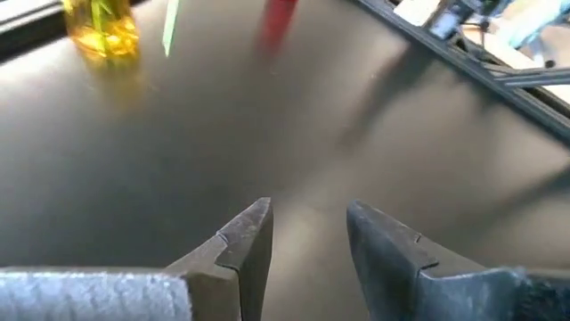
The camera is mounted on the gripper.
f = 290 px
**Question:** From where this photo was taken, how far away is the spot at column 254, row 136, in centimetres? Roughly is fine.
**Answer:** 32 cm

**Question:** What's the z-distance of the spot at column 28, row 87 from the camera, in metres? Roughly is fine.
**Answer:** 0.28 m

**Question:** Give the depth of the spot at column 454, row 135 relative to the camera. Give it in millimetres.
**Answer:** 412 mm

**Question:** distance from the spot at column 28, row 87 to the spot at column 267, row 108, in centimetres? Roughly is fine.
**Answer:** 24 cm

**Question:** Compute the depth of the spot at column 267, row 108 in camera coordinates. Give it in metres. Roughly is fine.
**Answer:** 0.35 m

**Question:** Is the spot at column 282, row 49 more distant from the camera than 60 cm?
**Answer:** no

